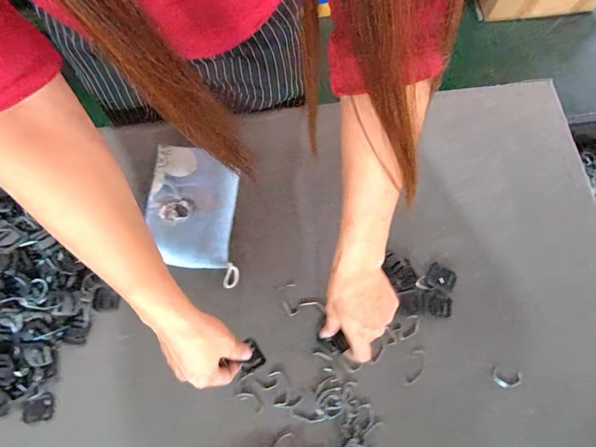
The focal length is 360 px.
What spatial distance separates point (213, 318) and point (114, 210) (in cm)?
13.6

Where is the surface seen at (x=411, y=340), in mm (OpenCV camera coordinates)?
(141, 146, 447)

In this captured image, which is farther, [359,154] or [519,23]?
[519,23]

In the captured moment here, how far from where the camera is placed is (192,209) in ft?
1.517

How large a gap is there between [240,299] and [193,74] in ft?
0.942

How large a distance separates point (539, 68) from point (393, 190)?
1467 mm

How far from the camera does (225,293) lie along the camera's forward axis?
46.2 cm

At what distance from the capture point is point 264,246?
475 millimetres

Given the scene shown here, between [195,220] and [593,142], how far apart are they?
836 mm

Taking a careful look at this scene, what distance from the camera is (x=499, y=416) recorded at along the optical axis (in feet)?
1.378

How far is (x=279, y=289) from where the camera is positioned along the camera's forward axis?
46.4 centimetres

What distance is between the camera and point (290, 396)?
42.9cm

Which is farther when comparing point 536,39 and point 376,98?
point 536,39

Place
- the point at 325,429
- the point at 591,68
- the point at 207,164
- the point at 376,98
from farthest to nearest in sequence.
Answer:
the point at 591,68, the point at 207,164, the point at 325,429, the point at 376,98

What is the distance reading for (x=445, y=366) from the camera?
438 millimetres

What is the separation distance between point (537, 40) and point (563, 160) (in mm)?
1162

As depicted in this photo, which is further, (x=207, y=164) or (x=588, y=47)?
(x=588, y=47)

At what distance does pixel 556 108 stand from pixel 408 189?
1.258 ft

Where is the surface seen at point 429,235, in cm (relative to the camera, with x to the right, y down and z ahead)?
(17.5, 1.6, 47.8)

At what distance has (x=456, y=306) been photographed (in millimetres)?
456

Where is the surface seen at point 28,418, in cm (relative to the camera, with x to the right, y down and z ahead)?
(-31.3, 22.6, 41.6)

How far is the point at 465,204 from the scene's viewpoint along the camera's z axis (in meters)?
0.499

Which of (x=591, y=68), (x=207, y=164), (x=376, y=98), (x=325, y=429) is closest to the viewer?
(x=376, y=98)
